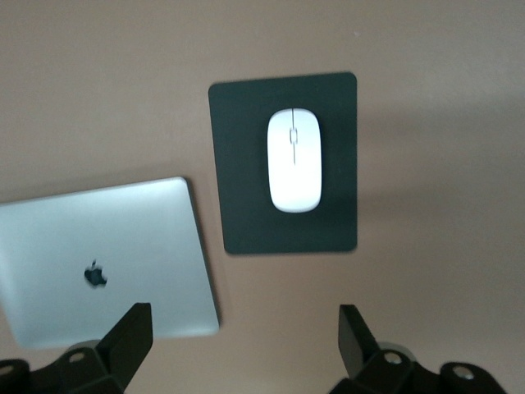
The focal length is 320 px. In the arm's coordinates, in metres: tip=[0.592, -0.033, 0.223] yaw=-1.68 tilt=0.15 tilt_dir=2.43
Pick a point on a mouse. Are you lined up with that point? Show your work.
Mouse: at (294, 160)
Where the gripper would land: (272, 212)
Offset right in the picture ≈ 0.026 m
Offset up in the picture ≈ 0.064 m
Picture right, in the arm's axes = (cos(yaw), sin(yaw)) = (cos(-1.68), sin(-1.68)) = (-0.109, -0.994)
Picture up, in the arm's axes = (-sin(yaw), cos(yaw)) = (0.994, -0.109)
Move = offset right × picture right + offset up × picture up = 0.026 × (-0.109, -0.994) + 0.064 × (0.994, -0.109) = (0.061, -0.033) m
New position = tip + move = (0.592, -0.033) + (0.061, -0.033) = (0.653, -0.066) m
Distance to move = √(0.061² + (-0.033)²) = 0.069 m
Lined up (within 0.02 m)? 0.069 ≥ 0.02, so no
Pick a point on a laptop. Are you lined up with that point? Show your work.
Laptop: at (98, 255)
Where the gripper would land: (272, 212)
Offset right in the picture ≈ -0.225 m
Offset up in the picture ≈ -0.056 m
Picture right, in the arm's axes = (cos(yaw), sin(yaw)) = (cos(-1.68), sin(-1.68)) = (-0.109, -0.994)
Picture up, in the arm's axes = (-sin(yaw), cos(yaw)) = (0.994, -0.109)
Move = offset right × picture right + offset up × picture up = -0.225 × (-0.109, -0.994) + (-0.056) × (0.994, -0.109) = (-0.031, 0.230) m
New position = tip + move = (0.592, -0.033) + (-0.031, 0.230) = (0.561, 0.197) m
Distance to move = √((-0.031)² + 0.230²) = 0.232 m
Lined up (within 0.02 m)? 0.232 ≥ 0.02, so no
